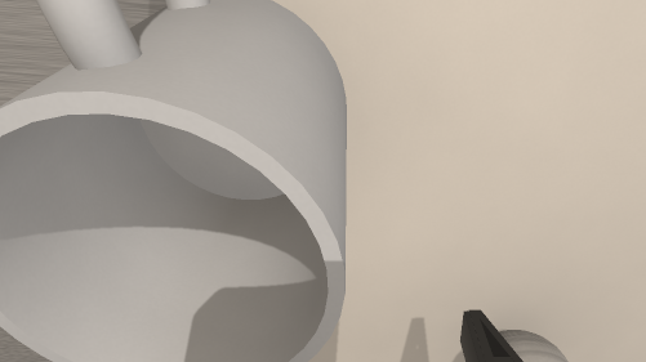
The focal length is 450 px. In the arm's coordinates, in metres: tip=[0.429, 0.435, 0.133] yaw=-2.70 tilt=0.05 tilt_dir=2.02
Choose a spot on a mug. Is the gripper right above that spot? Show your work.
Mug: at (152, 204)
Spot straight below the gripper: (368, 232)
Gap right in the picture ≈ -0.064 m
Gap up in the picture ≈ 0.031 m
Picture right, in the arm's axes = (cos(yaw), sin(yaw)) = (cos(-2.70), sin(-2.70)) = (-0.904, -0.427)
Picture up, in the arm's axes = (-sin(yaw), cos(yaw)) = (0.427, -0.904)
Move = gap right * picture right + gap up * picture up = -0.064 * (-0.904, -0.427) + 0.031 * (0.427, -0.904) = (0.071, -0.001) m
Target = tip + move = (0.429, 0.435) + (0.071, -0.001) = (0.500, 0.434) m
Distance to move = sqrt(0.071^2 + (-0.001)^2) = 0.071 m
Lined up (within 0.02 m)? 0.071 >= 0.02, so no
